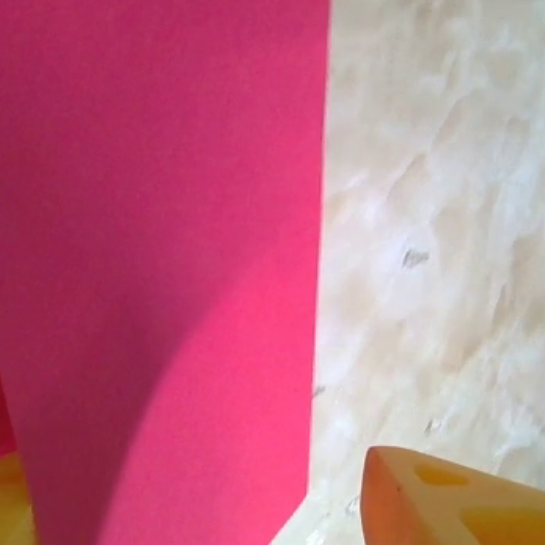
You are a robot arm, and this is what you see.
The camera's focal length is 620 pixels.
From the end effector fingertips to the pink sheet @ (124,16) it is 75 mm.
